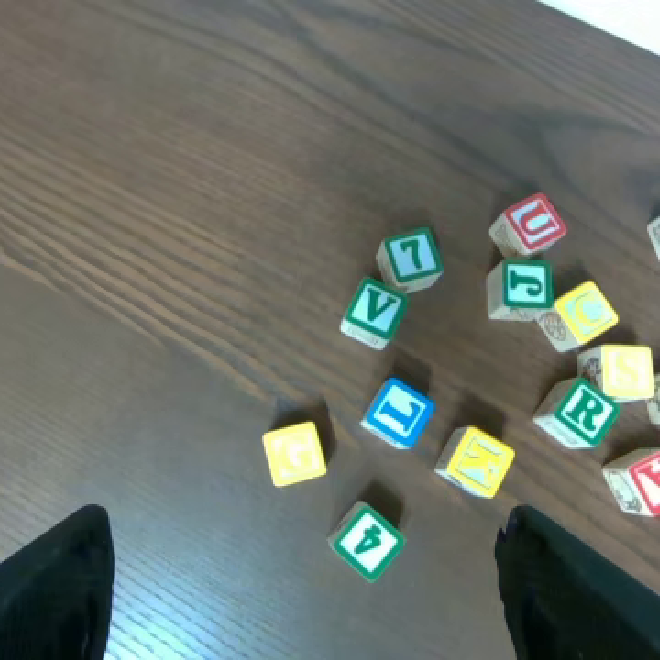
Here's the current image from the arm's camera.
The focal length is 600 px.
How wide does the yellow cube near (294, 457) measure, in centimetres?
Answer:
2.9 centimetres.
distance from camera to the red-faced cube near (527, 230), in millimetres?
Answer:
362 millimetres.
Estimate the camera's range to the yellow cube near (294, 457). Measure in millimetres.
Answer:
330 millimetres.
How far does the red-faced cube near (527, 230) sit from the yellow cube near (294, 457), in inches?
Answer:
7.7 inches.
